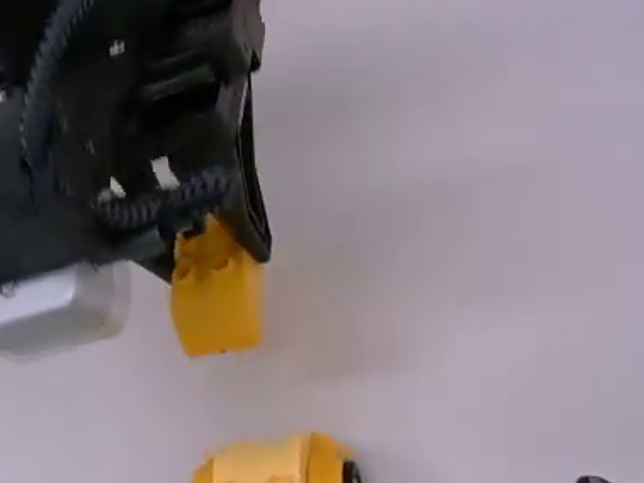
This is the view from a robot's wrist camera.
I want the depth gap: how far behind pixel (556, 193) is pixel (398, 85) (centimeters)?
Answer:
5.1
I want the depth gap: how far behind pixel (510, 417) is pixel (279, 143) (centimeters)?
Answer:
9.3
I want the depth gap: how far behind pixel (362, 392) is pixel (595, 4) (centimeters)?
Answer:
7.7
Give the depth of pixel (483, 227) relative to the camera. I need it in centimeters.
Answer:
29.8
